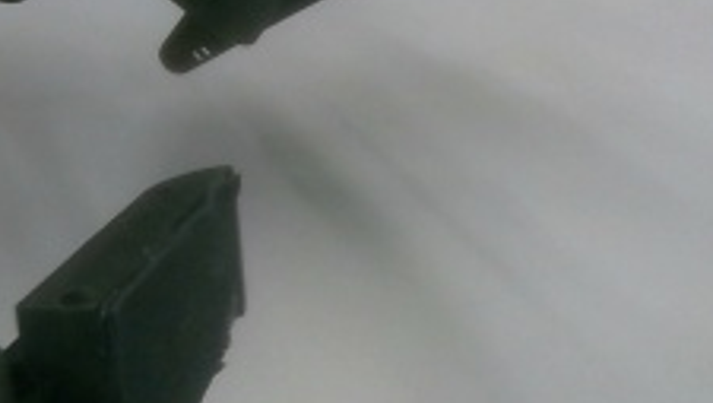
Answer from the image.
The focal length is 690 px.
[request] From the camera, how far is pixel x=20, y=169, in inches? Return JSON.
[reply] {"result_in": 13.4}
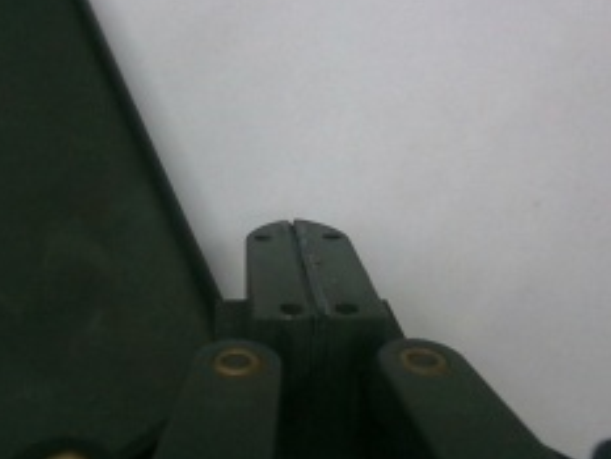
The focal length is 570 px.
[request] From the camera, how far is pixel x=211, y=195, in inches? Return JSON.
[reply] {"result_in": 4.8}
